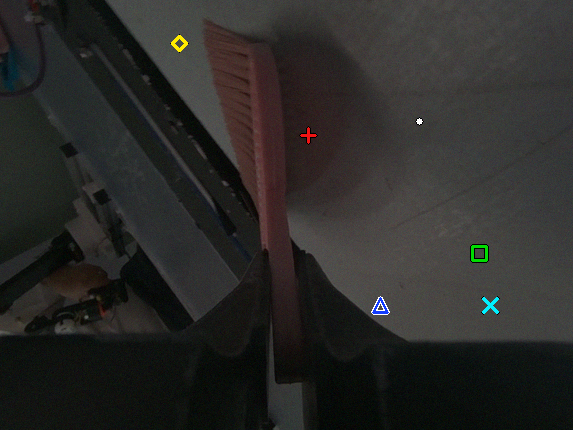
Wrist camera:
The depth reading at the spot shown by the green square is 6.1 inches.
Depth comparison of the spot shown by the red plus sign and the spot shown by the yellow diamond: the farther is the spot shown by the yellow diamond.
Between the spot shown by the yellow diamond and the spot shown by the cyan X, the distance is 9.3 inches.
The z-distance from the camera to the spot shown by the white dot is 5.7 inches.
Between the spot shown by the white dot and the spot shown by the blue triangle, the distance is 5.0 inches.
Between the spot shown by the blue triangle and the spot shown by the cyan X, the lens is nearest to the spot shown by the cyan X.
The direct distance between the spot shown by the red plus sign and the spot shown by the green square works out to 3.9 inches.
